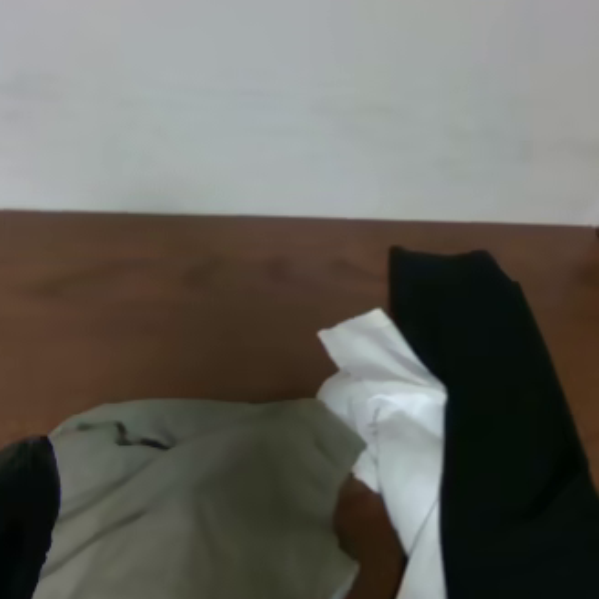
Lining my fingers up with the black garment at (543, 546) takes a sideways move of 14 centimeters right.
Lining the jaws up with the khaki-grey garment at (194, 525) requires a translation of 12 centimeters left and 28 centimeters down.
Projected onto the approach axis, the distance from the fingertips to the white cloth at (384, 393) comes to 37 centimeters.
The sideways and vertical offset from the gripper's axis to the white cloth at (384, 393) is 3 centimeters right and 25 centimeters down.
